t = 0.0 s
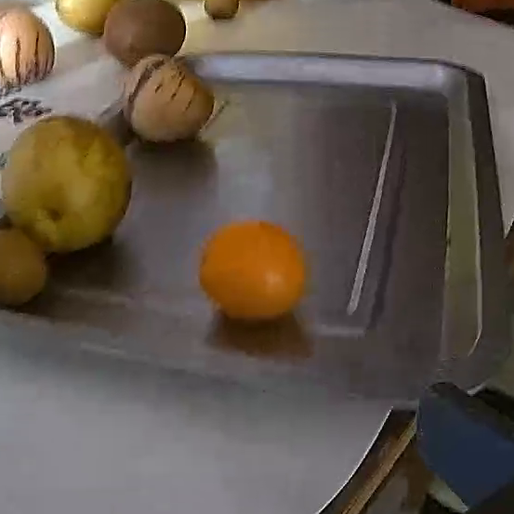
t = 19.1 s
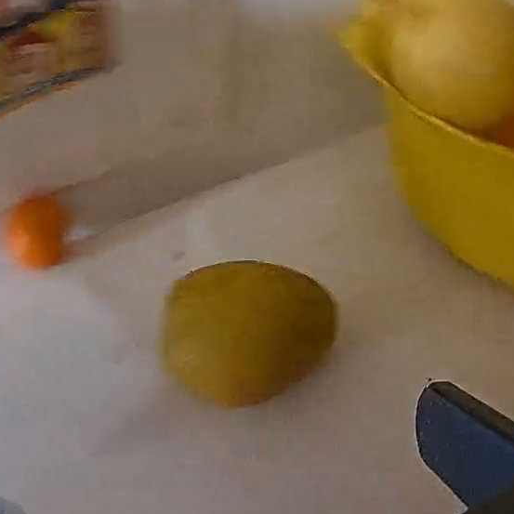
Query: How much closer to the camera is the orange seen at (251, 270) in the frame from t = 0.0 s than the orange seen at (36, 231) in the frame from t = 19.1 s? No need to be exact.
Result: 104 mm
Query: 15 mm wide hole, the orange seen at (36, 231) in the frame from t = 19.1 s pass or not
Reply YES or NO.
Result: NO
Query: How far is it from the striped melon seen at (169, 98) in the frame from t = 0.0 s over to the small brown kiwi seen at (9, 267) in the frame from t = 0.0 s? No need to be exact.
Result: 138 mm
